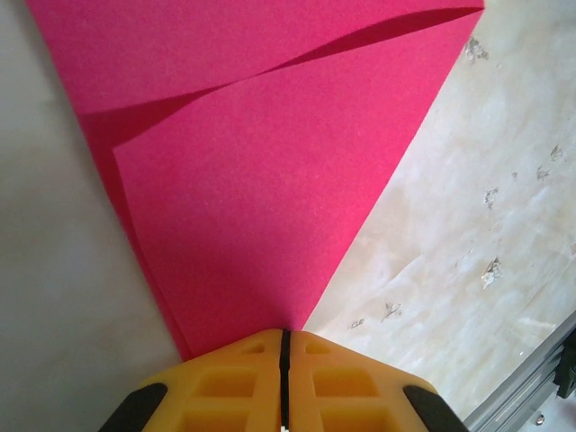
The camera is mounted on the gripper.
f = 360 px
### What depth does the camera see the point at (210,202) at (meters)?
About 0.068 meters.

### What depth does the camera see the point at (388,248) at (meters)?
About 0.106 meters.

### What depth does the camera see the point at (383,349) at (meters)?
About 0.124 meters.

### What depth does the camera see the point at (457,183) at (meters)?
About 0.114 meters.

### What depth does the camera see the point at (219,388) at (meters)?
About 0.072 meters.

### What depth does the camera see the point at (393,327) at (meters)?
About 0.123 meters.

